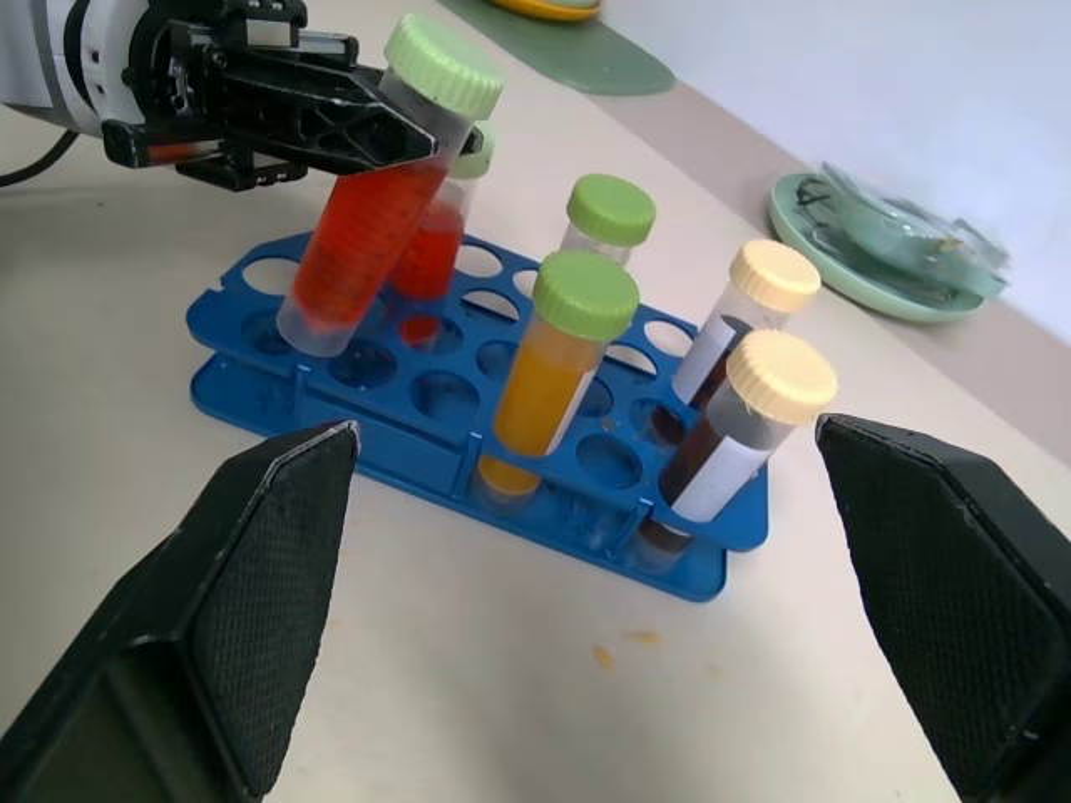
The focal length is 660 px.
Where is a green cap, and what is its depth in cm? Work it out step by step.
Position in the image: (586, 293)
Endpoints: (539, 274), (633, 315)
Size in pixels = √((633 - 539)² + (315 - 274)²) = 103 px
Actual size ≈ 3.3 cm
Distance from the camera = focal length × actual size / size in pixels = 660 × 3.3 / 103 = 21.1 cm
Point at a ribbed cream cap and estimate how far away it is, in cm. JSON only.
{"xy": [778, 375], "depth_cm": 20.7}
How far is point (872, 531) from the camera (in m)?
0.085
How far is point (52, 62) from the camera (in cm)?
21.0
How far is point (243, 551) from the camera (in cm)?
6.5
